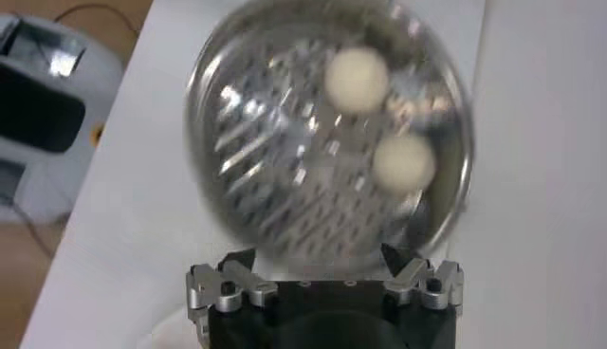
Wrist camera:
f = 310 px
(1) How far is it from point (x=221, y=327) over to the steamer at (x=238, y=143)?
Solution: Estimated: 23.1 cm.
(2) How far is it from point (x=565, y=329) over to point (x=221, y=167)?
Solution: Estimated: 71.1 cm.
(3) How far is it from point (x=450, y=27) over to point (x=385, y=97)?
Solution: Estimated: 35.7 cm.
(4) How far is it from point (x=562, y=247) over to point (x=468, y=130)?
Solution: Estimated: 47.0 cm.
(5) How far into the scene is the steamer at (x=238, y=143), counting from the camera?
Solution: Close to 34.0 cm.
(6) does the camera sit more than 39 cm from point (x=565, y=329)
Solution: Yes.
